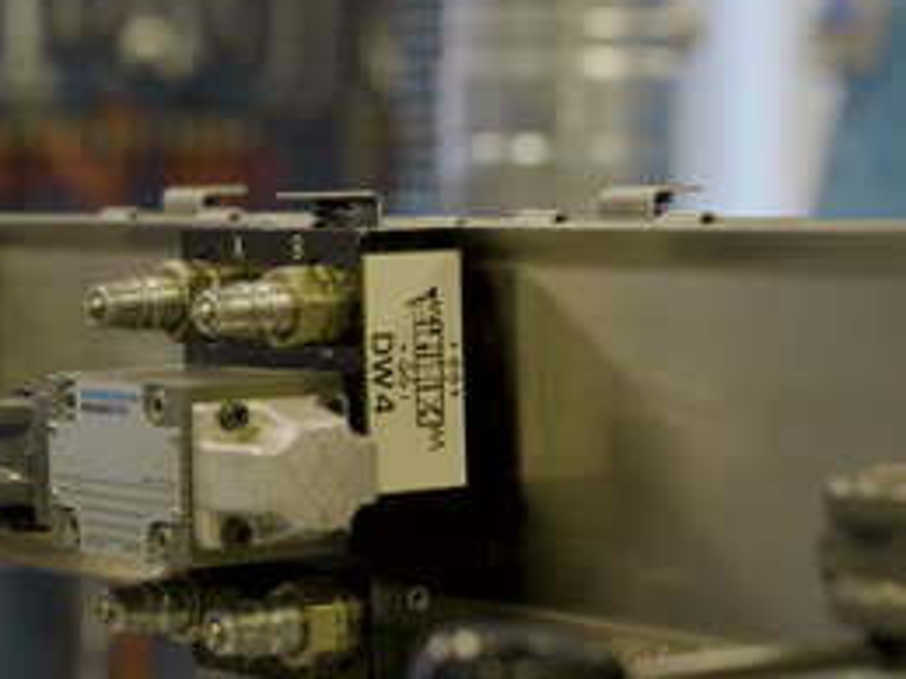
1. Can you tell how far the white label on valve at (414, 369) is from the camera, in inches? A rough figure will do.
43 inches
